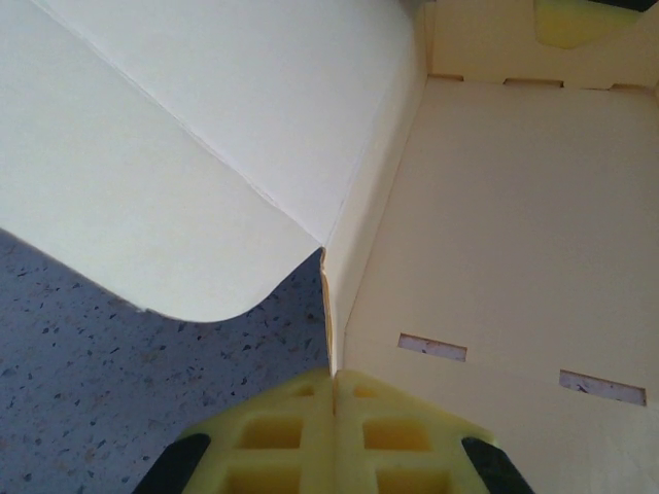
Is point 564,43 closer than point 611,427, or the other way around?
point 611,427

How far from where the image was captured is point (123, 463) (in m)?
0.115

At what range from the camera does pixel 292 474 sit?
5.6cm

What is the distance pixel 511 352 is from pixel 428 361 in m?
0.025

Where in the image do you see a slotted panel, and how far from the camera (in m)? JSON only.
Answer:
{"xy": [515, 227], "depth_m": 0.145}

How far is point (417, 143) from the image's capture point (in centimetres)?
17.7

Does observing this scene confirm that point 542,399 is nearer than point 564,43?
Yes

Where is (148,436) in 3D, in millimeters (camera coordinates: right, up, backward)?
(-54, -57, -119)

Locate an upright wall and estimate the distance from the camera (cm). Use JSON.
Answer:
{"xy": [360, 258], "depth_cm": 13.7}

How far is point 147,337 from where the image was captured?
0.460 ft

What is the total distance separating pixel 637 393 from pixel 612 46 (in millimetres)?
135

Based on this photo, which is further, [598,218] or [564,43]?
[564,43]

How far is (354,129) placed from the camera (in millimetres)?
121

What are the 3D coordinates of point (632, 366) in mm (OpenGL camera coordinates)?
(86, -34, -112)

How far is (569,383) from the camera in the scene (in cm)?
11.1

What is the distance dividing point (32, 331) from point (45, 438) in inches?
1.78

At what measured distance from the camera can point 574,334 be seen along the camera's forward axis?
0.120 meters

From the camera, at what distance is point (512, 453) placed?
103 millimetres

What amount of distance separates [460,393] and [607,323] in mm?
51
